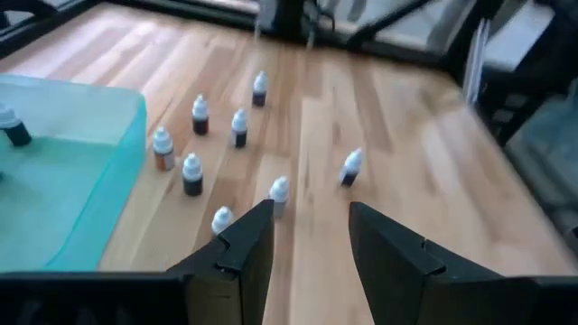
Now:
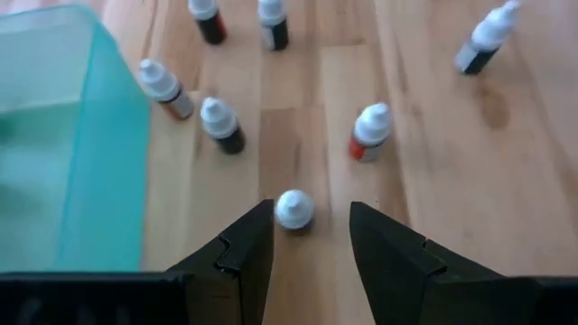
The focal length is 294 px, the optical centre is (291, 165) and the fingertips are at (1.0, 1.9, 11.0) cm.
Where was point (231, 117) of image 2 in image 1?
[200, 169]
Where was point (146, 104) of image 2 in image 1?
[144, 155]
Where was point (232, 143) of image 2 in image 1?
[195, 188]
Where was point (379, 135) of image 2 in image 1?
[282, 196]
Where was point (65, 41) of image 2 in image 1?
[119, 109]
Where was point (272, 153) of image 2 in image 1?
[216, 203]
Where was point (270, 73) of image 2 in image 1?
[228, 158]
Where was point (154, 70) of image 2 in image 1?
[163, 134]
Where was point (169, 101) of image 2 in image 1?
[162, 155]
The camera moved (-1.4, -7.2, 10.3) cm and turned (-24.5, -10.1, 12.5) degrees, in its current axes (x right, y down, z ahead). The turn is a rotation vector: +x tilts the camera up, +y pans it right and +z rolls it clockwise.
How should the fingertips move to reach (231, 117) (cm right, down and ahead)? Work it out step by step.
In image 1: (200, 169)
Lens distortion: small
With the camera's turn undone = (200, 169) rotated by (24.5, 10.1, -12.5) degrees = (239, 55)
Parallax in y = 55 - 117 = -62 px
Pixels from centre = 55 - 165 = -110 px
Depth = (focal length * move down - pixels from centre * move ahead) / parallax = (294 * (-7.2) - (-110) * 10.3) / (-62) = (-2116.8 - (-1133)) / (-62) = -983.8 / (-62) = 15.9 cm
Right of the camera = (x - centre x) * depth / focal length = (231 - 291) * 15.9 / 294 = -3.2 cm
Down from the camera = (y - centre y) * depth / focal length = (117 - 165) * 15.9 / 294 = -2.6 cm
Offset = (right, down, depth) - fingertips = (-3.2, -2.6, 15.9) - (1.0, 1.9, 11.0) = (-4.2, -4.5, 4.9) cm
Is that point where the fingertips would close? no
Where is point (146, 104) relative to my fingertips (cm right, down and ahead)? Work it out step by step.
In image 1: (144, 155)
Lens distortion: small
With the camera's turn undone = (144, 155) rotated by (24.5, 10.1, -12.5) degrees = (182, 54)
Parallax in y = 54 - 104 = -50 px
Pixels from centre = 54 - 165 = -111 px
Depth = (focal length * move down - pixels from centre * move ahead) / parallax = (294 * (-7.2) - (-111) * 10.3) / (-50) = (-2116.8 - (-1143.3)) / (-50) = -973.5 / (-50) = 19.5 cm
Right of the camera = (x - centre x) * depth / focal length = (146 - 291) * 19.5 / 294 = -9.6 cm
Down from the camera = (y - centre y) * depth / focal length = (104 - 165) * 19.5 / 294 = -4.0 cm
Offset = (right, down, depth) - fingertips = (-9.6, -4.0, 19.5) - (1.0, 1.9, 11.0) = (-10.6, -5.9, 8.5) cm
Is that point where the fingertips would close? no
